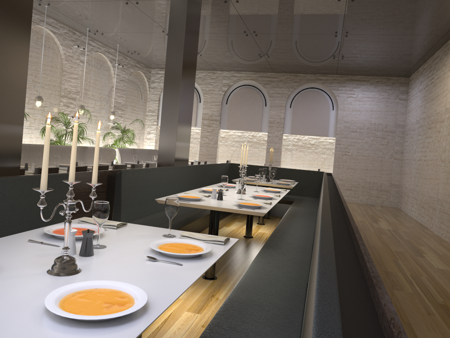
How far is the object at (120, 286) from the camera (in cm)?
127.5
